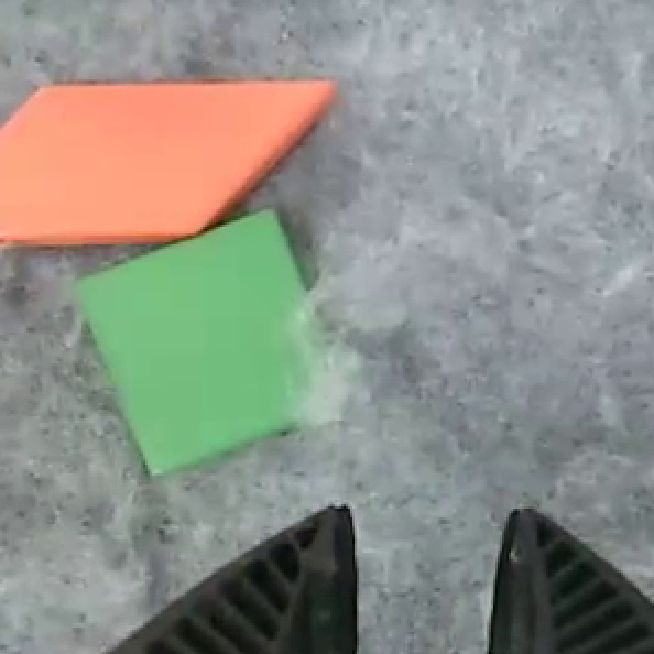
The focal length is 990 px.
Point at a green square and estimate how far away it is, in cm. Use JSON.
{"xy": [199, 338], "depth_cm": 16.4}
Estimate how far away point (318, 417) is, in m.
0.167
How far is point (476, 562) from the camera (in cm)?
17.3
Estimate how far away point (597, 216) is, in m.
0.178
